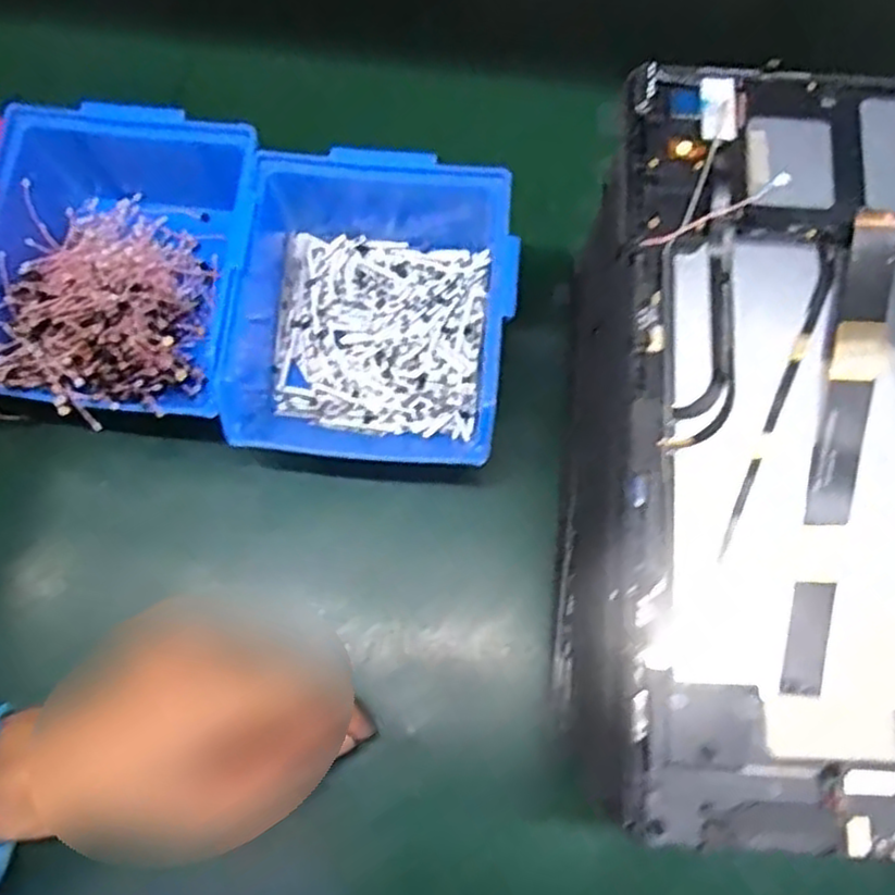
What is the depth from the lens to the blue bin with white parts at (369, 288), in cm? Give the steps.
Opposite edges: (369, 150), (369, 462)
True size across the view ≈ 15.1 cm
Apparent size = 462 − 150 = 312 px
Focal length ≈ 770 px
Distance = focal length × true size / apparent size = 770 × 15.1 / 312 = 37.3 cm
